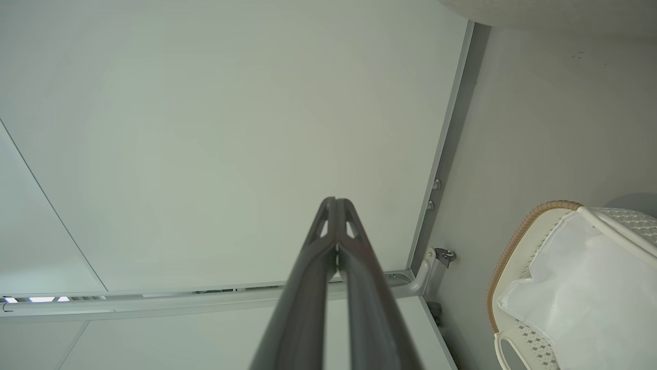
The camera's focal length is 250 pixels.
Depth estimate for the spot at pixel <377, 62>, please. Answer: I'd estimate 639 mm.
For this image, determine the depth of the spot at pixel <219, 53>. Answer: 585 mm, roughly.
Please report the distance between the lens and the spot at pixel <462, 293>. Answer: About 830 mm.
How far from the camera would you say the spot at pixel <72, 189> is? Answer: 680 mm or so.
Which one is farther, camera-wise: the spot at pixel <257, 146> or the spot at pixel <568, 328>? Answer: It's the spot at pixel <257, 146>.
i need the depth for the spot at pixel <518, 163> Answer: That's 593 mm.
